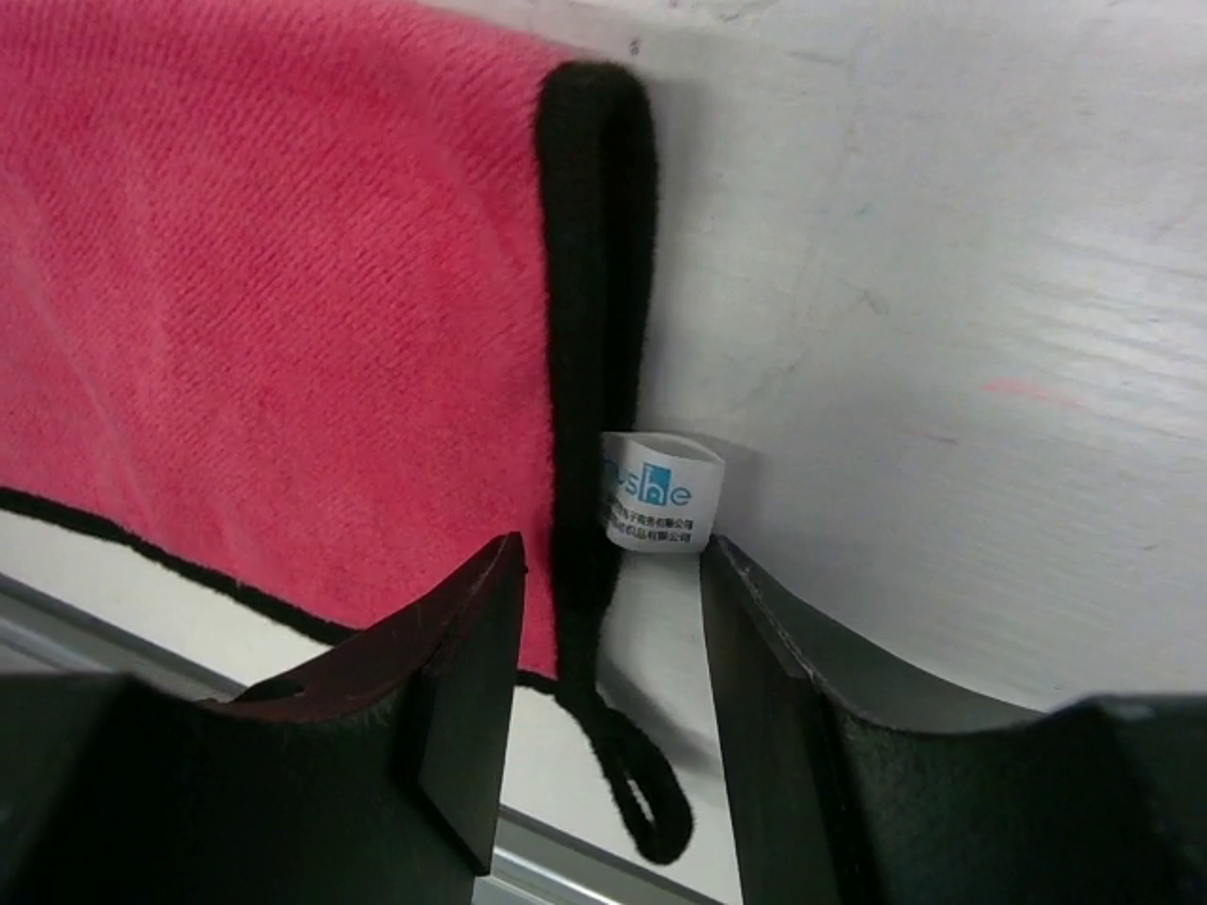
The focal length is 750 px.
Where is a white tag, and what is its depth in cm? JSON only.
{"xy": [664, 479], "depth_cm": 13.5}
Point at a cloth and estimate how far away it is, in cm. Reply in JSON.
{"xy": [329, 244], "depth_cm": 13.8}
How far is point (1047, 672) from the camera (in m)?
0.138
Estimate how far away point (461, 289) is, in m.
0.132
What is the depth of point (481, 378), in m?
0.139
